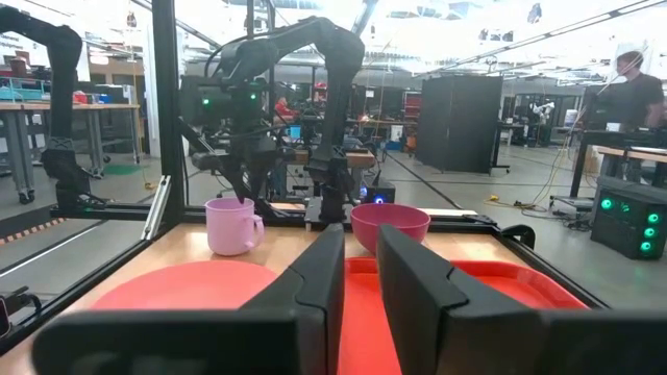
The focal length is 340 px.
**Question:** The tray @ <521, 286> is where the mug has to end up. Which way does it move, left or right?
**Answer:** right

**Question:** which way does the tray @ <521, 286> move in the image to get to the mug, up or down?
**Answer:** up

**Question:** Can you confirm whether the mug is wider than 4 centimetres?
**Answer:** yes

